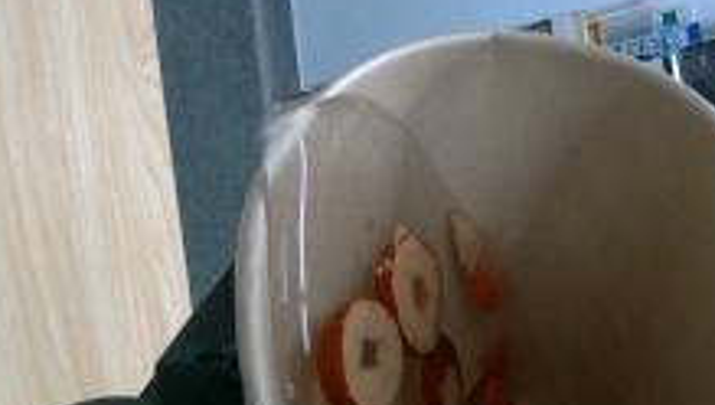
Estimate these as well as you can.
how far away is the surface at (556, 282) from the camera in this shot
Around 11 cm.
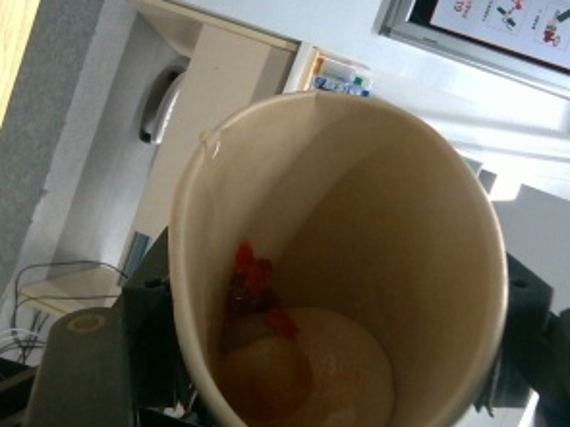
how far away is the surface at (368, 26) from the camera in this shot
Around 136 cm.
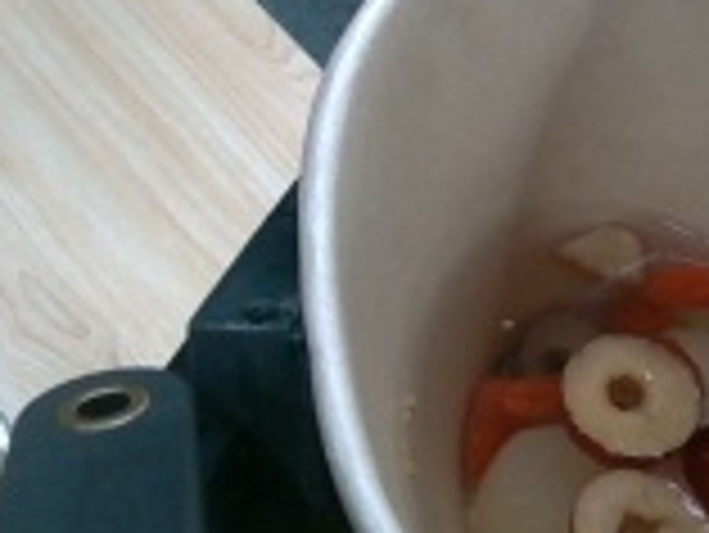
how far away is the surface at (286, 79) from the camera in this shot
Around 52 cm.
